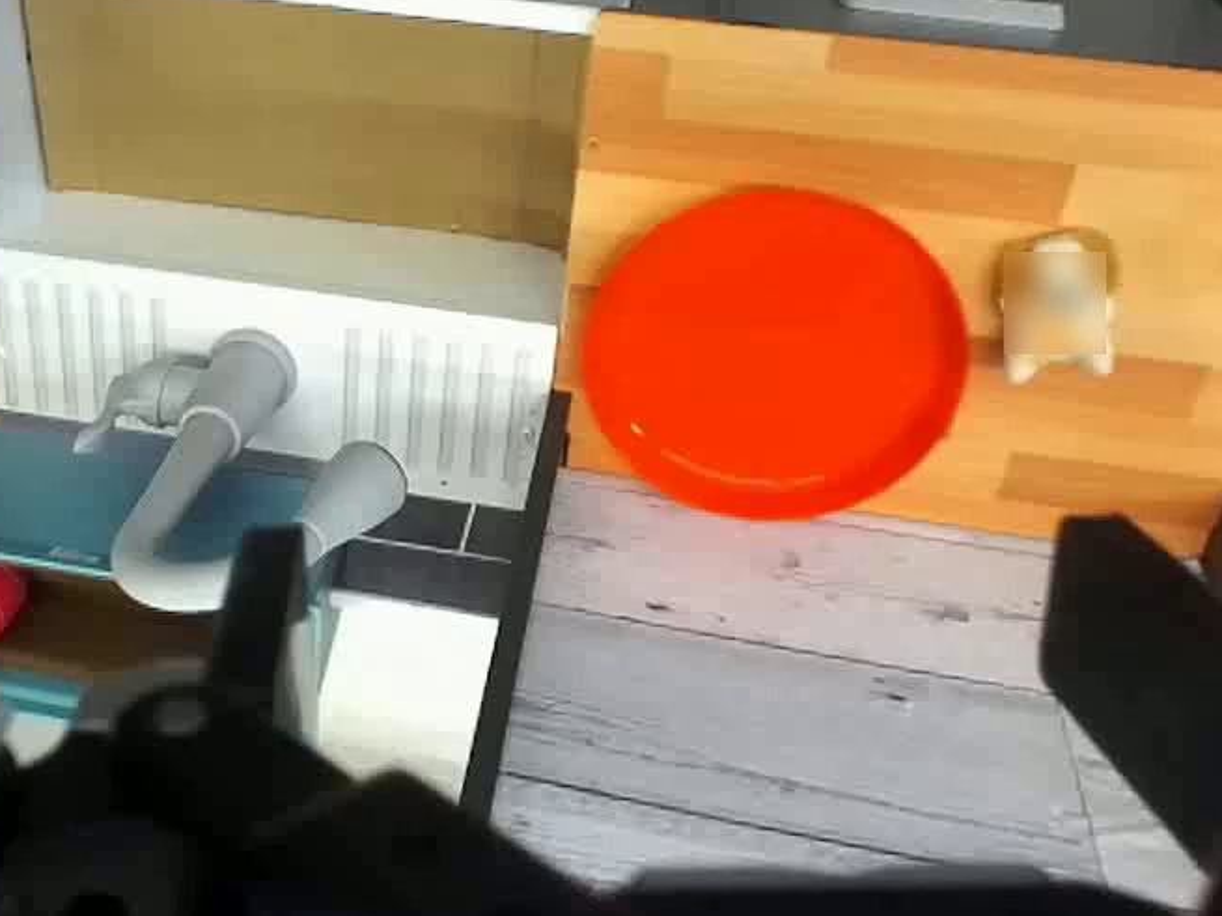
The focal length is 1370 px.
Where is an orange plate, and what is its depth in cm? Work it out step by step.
Position in the image: (778, 321)
Edge pixels: (609, 437), (941, 271)
Size in pixels = √((941 − 609)² + (437 − 271)²) = 371 px
Actual size ≈ 18.5 cm
Depth = focal length × actual size ÷ size in pixels = 1370 × 18.5 ÷ 371 = 68.3 cm
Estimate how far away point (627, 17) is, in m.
0.637
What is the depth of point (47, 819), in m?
0.109
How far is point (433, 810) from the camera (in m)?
0.096
